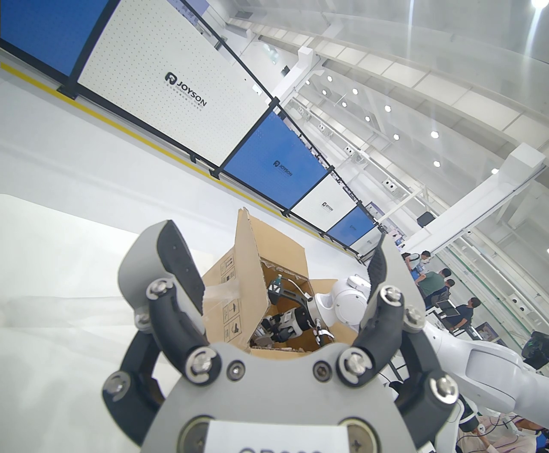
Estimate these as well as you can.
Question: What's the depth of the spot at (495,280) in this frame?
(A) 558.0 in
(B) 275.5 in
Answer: B

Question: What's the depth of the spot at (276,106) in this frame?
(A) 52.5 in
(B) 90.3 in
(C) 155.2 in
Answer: B

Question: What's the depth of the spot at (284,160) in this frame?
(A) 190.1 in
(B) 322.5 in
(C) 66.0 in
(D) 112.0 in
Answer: D

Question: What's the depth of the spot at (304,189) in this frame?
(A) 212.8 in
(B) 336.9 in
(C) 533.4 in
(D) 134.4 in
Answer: D

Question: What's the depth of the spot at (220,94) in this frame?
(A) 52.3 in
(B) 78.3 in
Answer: B

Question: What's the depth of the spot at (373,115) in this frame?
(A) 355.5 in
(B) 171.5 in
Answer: A

